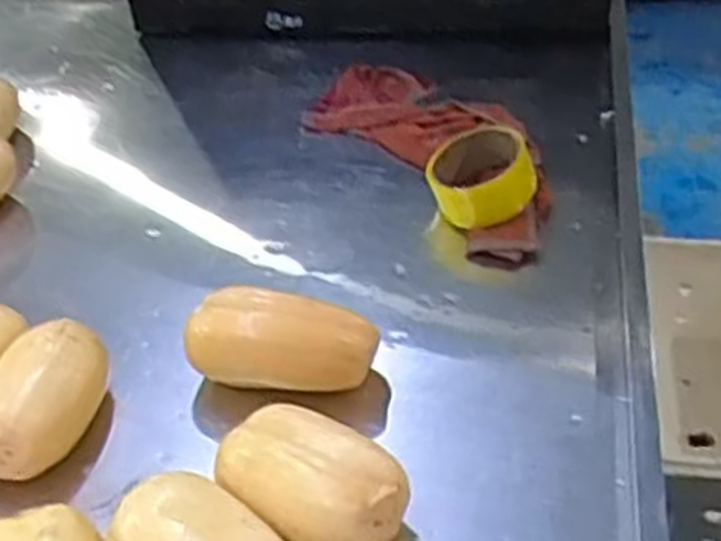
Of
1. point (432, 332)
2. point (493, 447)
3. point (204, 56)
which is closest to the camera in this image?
point (493, 447)

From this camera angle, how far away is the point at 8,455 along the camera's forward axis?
683 millimetres

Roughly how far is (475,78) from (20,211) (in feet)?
1.925

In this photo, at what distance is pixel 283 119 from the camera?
3.550ft

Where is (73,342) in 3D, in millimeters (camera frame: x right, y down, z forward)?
(-213, 53, 734)

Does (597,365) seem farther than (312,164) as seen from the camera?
No

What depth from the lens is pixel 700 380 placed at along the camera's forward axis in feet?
5.623

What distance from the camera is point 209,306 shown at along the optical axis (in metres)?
0.757

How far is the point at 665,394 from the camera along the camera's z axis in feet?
5.499

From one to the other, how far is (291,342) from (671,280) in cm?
118.1

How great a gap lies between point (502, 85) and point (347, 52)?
0.198m

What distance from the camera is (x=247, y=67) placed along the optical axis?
46.59 inches

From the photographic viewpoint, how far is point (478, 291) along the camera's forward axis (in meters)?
0.837

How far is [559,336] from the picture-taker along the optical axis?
80.8cm

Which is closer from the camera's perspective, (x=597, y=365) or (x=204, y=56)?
(x=597, y=365)

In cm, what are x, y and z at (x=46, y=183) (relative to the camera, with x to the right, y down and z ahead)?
(-32.0, -8.9, 100.1)

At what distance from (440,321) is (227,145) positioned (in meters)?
0.352

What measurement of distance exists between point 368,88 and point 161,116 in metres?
0.233

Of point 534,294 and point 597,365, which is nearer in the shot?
point 597,365

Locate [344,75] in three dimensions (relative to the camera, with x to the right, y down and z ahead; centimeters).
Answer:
(-1.8, -22.2, 110.9)

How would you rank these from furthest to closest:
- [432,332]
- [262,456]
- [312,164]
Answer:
1. [312,164]
2. [432,332]
3. [262,456]

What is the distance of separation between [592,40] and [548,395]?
590 millimetres

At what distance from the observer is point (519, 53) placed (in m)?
1.193
